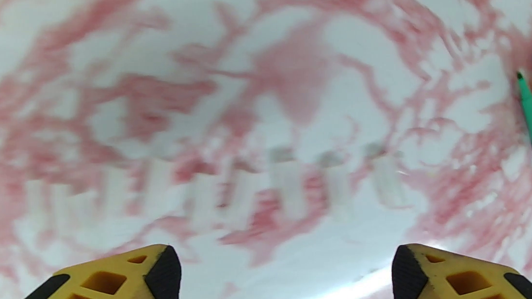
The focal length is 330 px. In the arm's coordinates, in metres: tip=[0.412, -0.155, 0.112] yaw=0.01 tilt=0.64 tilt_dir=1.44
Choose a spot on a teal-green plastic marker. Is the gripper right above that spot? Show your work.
Teal-green plastic marker: pixel (528, 103)
Spot straight below the gripper: (248, 204)
Error right in the picture ~ 0.248 m
Error up in the picture ~ 0.068 m
Picture right, in the arm's axes = (cos(yaw), sin(yaw)) = (cos(0.01), sin(0.01)) = (1.000, 0.010)
Picture up, in the arm's axes = (-sin(yaw), cos(yaw)) = (-0.010, 1.000)
Move = error right * picture right + error up * picture up = 0.248 * (1.000, 0.010) + 0.068 * (-0.010, 1.000) = (0.247, 0.070) m
New position = tip + move = (0.412, -0.155) + (0.247, 0.070) = (0.659, -0.085) m
Distance to move = sqrt(0.247**2 + 0.070**2) = 0.257 m
Lined up (within 0.02 m)? 0.257 >= 0.02, so no
